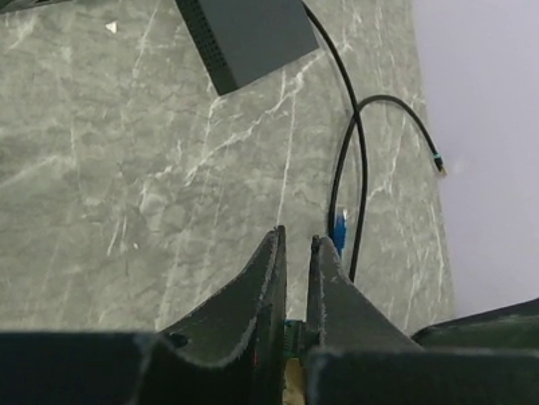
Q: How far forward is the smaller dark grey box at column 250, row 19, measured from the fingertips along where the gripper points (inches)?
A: Only counting the approach direction, the smaller dark grey box at column 250, row 19 is forward of the fingertip plane by 13.2 in.
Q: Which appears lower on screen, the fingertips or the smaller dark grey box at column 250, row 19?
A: The fingertips are lower in the photo.
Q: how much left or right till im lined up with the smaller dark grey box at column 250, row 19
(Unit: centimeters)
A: The sideways correction needed to align the end effector with the smaller dark grey box at column 250, row 19 is 6.7 cm to the left.
